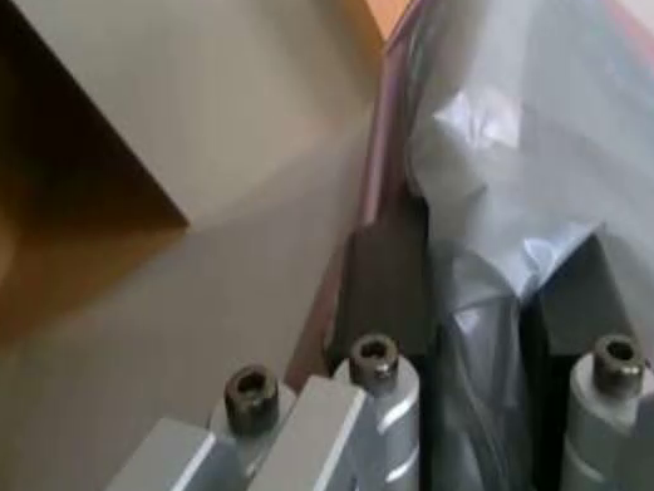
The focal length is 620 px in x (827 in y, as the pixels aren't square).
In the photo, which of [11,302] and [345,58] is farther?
[11,302]

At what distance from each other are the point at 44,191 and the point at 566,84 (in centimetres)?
55.2

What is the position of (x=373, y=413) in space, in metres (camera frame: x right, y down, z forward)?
(0.007, 0.018, 0.089)

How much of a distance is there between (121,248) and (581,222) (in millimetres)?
384

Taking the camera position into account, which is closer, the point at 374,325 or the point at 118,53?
the point at 374,325

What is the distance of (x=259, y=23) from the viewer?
11.71 inches

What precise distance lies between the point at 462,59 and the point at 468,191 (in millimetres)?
20

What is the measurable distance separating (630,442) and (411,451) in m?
0.03

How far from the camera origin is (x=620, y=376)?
87mm

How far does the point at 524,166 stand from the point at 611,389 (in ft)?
0.12

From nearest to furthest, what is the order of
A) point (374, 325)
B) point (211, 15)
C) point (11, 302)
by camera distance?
point (374, 325) < point (211, 15) < point (11, 302)

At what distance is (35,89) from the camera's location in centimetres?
60.7

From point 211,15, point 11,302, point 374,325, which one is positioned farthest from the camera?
point 11,302

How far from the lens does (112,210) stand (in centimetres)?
48.4

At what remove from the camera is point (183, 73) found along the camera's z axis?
12.65 inches

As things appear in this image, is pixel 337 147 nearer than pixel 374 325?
No

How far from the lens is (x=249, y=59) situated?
312 mm

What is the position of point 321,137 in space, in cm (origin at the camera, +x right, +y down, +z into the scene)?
(-0.1, -4.5, 33.8)

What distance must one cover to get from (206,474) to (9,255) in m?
0.52

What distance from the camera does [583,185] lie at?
11.7 cm

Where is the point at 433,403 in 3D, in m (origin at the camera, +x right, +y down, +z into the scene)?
(0.018, 0.020, 0.104)

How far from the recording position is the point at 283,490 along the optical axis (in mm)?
76

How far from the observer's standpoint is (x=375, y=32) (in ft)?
0.92
